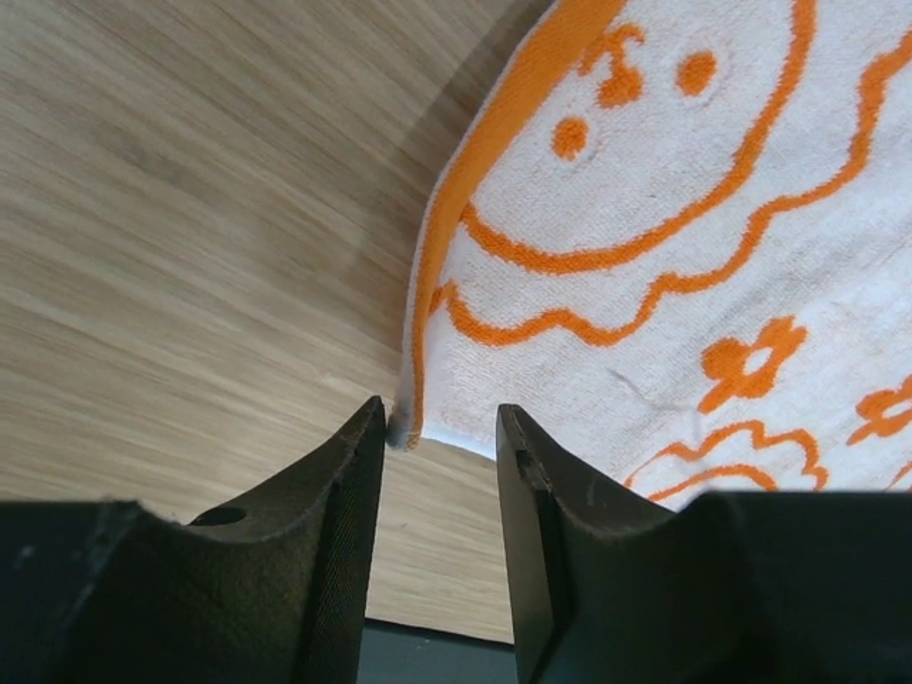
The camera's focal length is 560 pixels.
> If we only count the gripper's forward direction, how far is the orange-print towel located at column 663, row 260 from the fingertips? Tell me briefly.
About 5 centimeters.
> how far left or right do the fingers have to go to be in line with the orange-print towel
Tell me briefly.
I'd say 7 centimeters right.
